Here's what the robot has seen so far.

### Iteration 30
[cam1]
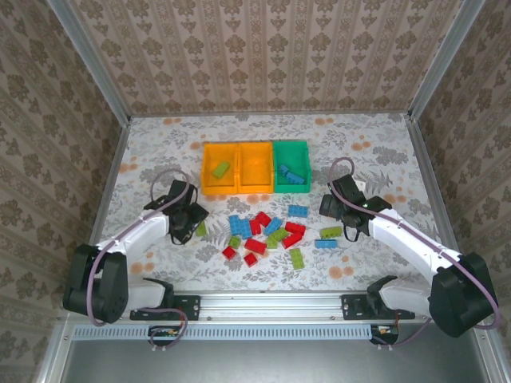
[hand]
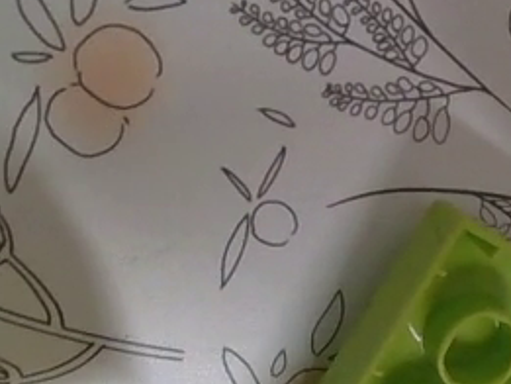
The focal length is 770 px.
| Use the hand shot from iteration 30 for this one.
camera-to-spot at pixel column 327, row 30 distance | 10 centimeters. |

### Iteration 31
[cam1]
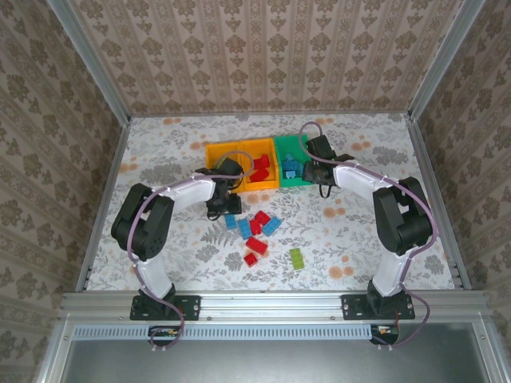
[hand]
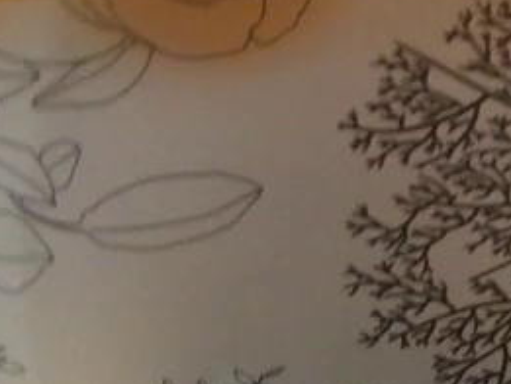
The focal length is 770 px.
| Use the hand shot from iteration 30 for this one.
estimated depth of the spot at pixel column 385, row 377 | 11 centimeters. |
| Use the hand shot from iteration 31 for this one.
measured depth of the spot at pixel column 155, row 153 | 9 centimeters. |
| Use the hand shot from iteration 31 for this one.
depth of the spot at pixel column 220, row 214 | 9 centimeters. |
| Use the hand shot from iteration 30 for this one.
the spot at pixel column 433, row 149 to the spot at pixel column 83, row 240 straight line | 5 centimeters. |
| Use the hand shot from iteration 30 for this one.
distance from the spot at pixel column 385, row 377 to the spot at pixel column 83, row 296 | 4 centimeters. |
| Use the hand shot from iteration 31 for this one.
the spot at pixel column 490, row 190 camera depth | 8 centimeters. |
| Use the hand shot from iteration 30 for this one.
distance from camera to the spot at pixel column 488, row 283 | 11 centimeters. |
